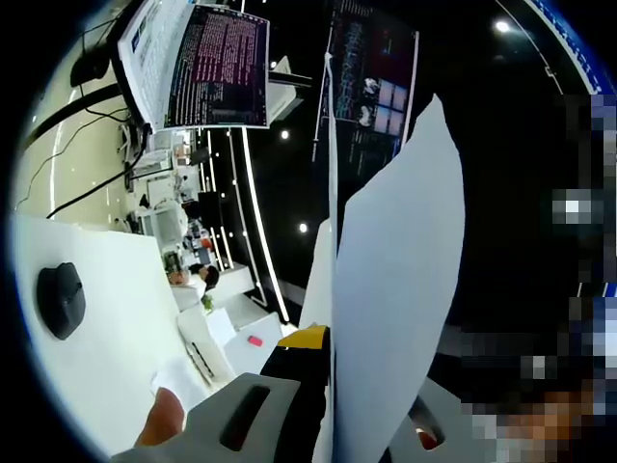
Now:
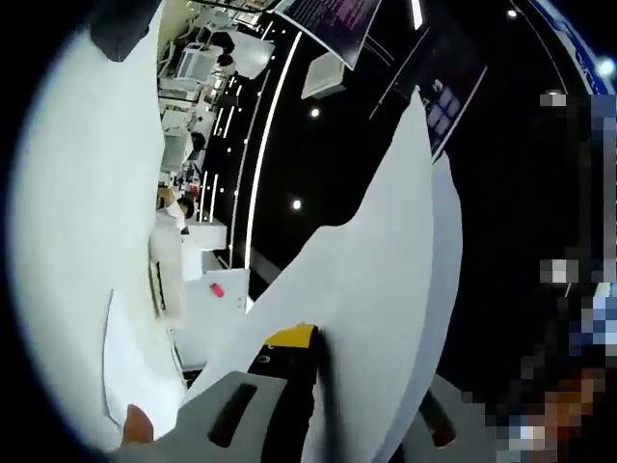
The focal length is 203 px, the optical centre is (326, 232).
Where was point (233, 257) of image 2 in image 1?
[265, 292]
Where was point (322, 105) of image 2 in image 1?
[288, 124]
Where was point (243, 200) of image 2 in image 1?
[253, 239]
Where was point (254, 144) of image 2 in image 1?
[242, 184]
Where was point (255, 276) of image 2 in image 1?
[290, 304]
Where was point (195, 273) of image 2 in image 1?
[229, 335]
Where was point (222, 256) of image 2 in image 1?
[254, 295]
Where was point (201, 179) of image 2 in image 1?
[209, 230]
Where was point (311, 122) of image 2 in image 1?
[286, 143]
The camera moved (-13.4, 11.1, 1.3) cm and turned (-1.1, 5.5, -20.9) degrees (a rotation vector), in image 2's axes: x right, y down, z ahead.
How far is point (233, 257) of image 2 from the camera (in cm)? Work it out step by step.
Match in image 1: (265, 292)
Lens distortion: too large to triangulate
Depth by eye ≈ 499.8 cm
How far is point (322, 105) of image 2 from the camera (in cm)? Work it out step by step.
Match in image 1: (288, 124)
Lens distortion: too large to triangulate
Depth by eye ≈ 302.1 cm
